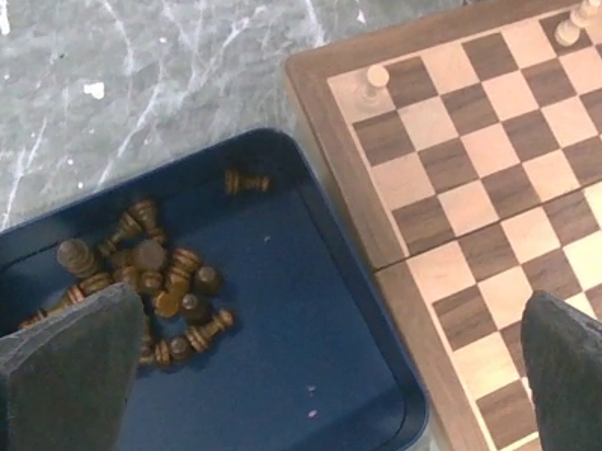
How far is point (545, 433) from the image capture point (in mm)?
125

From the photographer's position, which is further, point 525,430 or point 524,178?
point 524,178

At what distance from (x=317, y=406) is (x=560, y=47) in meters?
0.28

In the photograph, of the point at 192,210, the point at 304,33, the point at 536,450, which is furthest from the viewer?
the point at 304,33

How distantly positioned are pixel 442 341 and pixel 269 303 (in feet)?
0.34

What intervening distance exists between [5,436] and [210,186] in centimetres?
30.8

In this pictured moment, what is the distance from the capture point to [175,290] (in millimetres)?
369

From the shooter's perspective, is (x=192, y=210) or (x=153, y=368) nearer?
(x=153, y=368)

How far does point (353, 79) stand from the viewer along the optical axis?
0.41m

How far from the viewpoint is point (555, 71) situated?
1.384 ft

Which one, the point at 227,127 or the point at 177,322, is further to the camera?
the point at 227,127

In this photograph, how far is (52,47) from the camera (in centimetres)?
41.8

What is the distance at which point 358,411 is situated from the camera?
373mm

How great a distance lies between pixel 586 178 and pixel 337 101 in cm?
16.6

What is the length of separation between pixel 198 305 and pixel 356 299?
0.298 ft

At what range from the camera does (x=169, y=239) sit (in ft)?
1.27

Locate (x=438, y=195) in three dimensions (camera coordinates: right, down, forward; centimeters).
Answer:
(8.4, -1.8, 38.9)

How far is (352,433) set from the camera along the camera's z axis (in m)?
0.37

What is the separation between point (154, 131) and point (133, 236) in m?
0.07

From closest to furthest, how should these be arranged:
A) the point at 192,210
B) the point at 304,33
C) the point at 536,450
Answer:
the point at 536,450 < the point at 192,210 < the point at 304,33

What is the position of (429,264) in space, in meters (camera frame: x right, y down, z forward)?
(0.076, 0.023, 0.377)

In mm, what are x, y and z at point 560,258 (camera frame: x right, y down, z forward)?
(159, 20, 386)

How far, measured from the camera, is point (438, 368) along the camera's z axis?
1.186ft
